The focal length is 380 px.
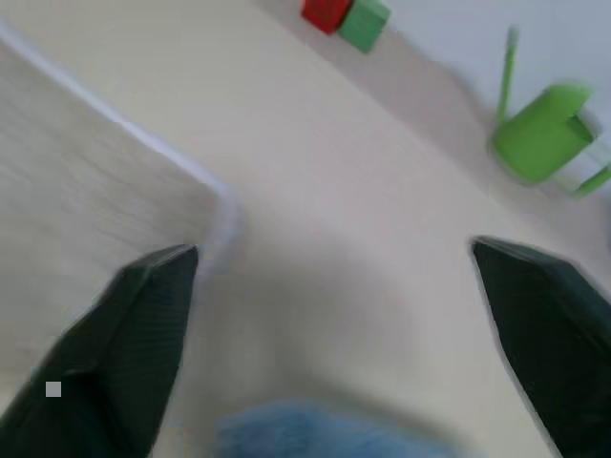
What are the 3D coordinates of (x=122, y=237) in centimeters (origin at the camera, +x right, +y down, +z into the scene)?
(-7.6, 0.4, 15.9)

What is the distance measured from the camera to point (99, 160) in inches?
7.01

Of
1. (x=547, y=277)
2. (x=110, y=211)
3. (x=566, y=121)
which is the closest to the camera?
(x=547, y=277)

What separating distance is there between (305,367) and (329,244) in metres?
0.074

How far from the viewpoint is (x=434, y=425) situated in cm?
16.2

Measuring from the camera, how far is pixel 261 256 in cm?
18.7

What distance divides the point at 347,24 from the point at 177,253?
39.2 centimetres

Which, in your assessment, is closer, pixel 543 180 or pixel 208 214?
pixel 208 214

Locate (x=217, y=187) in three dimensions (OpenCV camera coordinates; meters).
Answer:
(-0.045, -0.022, 0.201)

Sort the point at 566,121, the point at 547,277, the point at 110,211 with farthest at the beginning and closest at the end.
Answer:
the point at 566,121, the point at 110,211, the point at 547,277

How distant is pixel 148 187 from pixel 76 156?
35 mm

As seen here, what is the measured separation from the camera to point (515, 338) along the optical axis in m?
0.080

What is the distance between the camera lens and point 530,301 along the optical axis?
74mm

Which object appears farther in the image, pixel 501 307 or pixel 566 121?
pixel 566 121

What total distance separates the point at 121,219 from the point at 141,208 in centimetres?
1.1

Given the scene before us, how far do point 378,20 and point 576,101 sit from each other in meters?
0.211

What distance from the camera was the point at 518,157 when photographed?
1.320 feet

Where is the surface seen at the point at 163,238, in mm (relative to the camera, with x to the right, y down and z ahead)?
(-61, 4, 168)

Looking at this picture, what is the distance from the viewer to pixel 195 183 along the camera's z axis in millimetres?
196

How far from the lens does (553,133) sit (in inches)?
14.76

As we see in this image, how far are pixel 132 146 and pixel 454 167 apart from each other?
0.286 metres

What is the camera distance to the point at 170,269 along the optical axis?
8.1cm

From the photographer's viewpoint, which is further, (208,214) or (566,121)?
(566,121)
